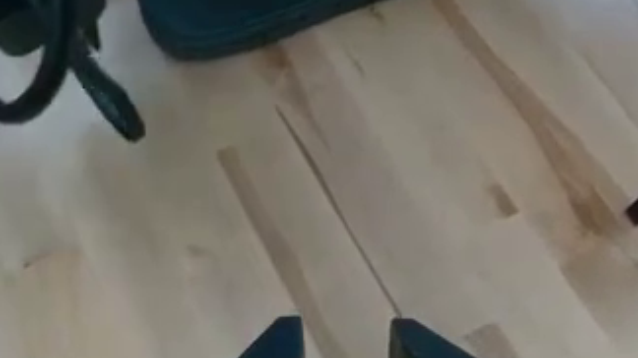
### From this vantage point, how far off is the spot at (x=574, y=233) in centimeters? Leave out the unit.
34.9

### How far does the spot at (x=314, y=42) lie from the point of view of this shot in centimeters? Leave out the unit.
40.6

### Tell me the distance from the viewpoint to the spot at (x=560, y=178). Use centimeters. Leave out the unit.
36.4

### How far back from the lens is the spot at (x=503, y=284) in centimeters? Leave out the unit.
33.7

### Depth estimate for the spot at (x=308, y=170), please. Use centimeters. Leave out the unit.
36.8

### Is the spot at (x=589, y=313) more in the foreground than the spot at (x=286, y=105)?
yes

